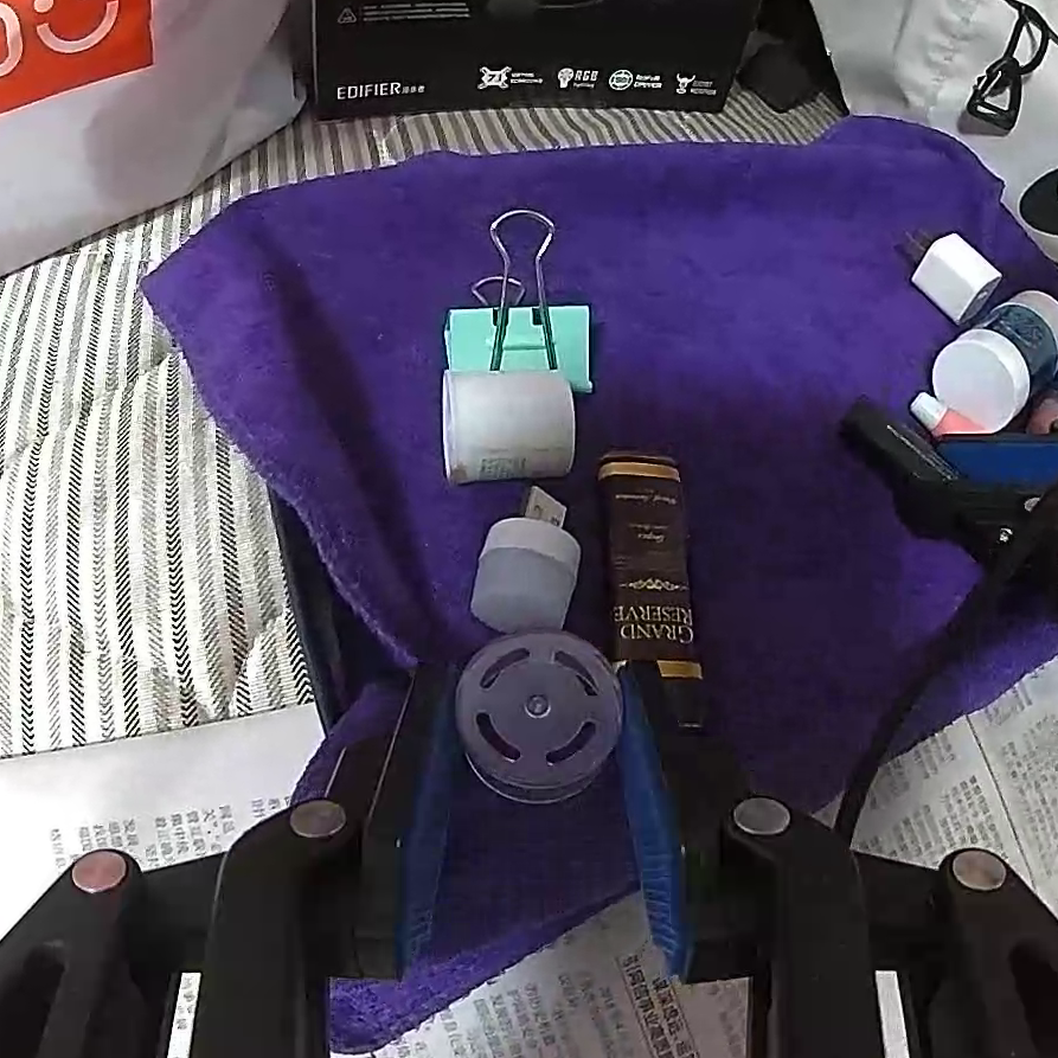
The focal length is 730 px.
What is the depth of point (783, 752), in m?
0.165
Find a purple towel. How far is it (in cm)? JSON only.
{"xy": [746, 289], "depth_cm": 25.4}
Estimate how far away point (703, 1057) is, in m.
0.129
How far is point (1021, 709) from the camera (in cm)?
18.4
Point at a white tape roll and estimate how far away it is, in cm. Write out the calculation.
Pixel: (502, 423)
Endpoints: (442, 427), (574, 427)
Span in pixels = 574 - 442 = 132 px
Actual span ≈ 3.2 cm
Distance = focal length · actual span / span in pixels = 730 · 3.2 / 132 = 17.7 cm
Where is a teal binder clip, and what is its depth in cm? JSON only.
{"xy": [517, 337], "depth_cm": 20.3}
